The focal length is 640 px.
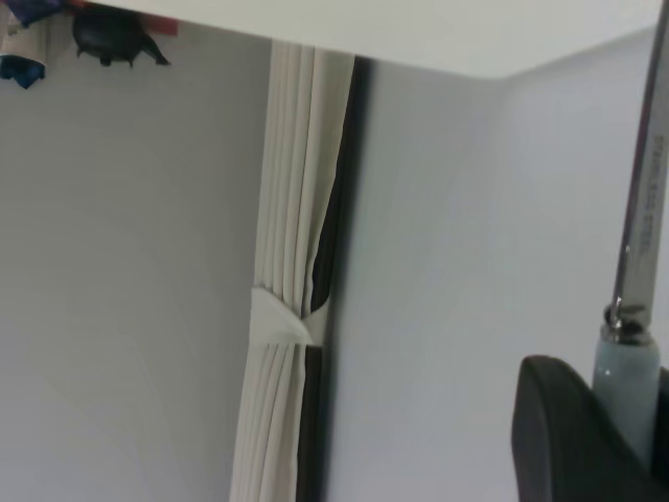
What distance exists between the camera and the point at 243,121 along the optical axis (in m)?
1.52

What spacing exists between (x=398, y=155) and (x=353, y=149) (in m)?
0.26

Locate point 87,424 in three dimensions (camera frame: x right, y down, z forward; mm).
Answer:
(-589, 384, 1497)

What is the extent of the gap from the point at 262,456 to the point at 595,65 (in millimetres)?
964

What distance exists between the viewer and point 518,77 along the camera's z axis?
68.6 cm

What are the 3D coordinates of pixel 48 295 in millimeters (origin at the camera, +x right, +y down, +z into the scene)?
(-660, 83, 1457)

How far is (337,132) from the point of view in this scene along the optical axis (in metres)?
1.22

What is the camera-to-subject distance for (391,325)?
0.98 meters

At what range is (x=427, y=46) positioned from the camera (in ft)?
1.95

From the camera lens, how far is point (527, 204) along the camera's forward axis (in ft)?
2.14

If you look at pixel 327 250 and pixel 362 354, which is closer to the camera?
pixel 362 354

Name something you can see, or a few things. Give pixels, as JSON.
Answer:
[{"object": "pale blue handle", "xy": [628, 383]}]

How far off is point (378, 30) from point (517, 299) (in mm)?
295

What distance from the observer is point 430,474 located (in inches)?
31.69

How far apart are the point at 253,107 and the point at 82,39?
0.39 metres

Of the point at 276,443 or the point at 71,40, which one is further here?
the point at 71,40

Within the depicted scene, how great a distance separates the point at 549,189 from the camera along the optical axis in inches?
24.29

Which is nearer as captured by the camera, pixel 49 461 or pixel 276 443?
pixel 276 443
